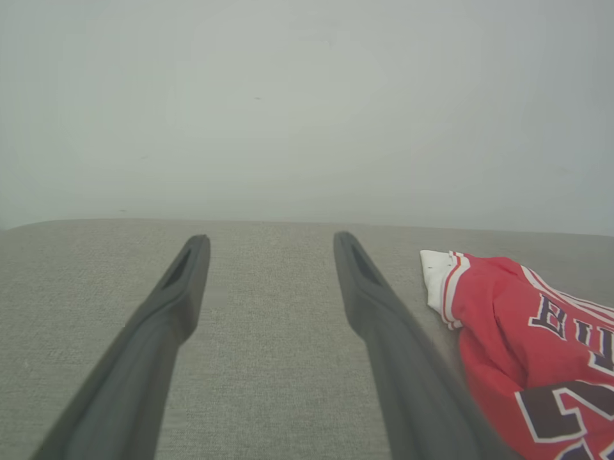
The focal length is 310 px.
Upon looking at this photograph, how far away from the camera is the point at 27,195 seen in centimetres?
56.0

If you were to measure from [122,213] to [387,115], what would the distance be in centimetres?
54.1

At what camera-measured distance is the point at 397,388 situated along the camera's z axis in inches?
2.46

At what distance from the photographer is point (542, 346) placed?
208 millimetres

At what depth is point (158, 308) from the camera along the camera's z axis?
72mm

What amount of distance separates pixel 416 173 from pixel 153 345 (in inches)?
24.94

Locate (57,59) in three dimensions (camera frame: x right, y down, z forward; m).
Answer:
(-0.404, -0.276, 0.461)

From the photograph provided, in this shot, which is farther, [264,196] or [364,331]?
[264,196]

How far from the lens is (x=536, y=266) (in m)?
0.42

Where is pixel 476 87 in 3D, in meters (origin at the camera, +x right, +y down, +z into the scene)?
(0.304, -0.257, 0.568)

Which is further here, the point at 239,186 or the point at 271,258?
the point at 239,186

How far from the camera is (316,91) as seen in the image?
0.54 m

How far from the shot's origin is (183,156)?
56.0 cm

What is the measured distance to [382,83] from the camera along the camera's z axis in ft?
1.78

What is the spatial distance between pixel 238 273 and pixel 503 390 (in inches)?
9.71

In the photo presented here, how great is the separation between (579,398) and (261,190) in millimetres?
521

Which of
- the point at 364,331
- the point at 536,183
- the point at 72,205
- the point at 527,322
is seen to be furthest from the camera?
the point at 536,183

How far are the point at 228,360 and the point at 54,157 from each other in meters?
0.55

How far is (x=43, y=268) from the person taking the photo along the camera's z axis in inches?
12.53

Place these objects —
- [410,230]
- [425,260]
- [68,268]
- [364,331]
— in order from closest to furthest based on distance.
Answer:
[364,331]
[68,268]
[425,260]
[410,230]

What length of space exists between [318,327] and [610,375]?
192 mm

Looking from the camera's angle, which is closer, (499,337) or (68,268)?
(499,337)

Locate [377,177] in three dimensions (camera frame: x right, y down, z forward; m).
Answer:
(0.136, -0.103, 0.625)
